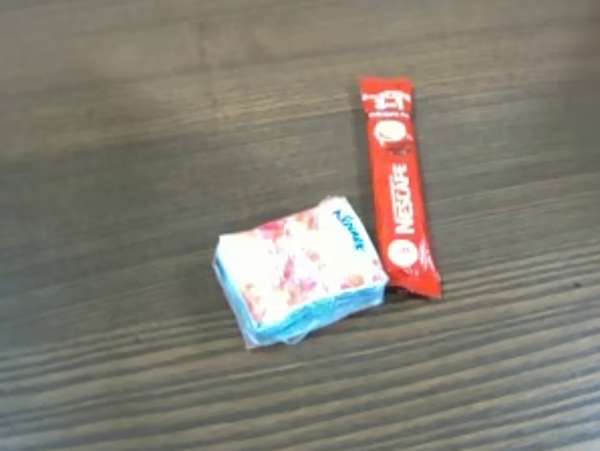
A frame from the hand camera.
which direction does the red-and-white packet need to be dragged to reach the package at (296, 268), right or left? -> left
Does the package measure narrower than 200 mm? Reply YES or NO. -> YES
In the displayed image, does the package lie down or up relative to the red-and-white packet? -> down
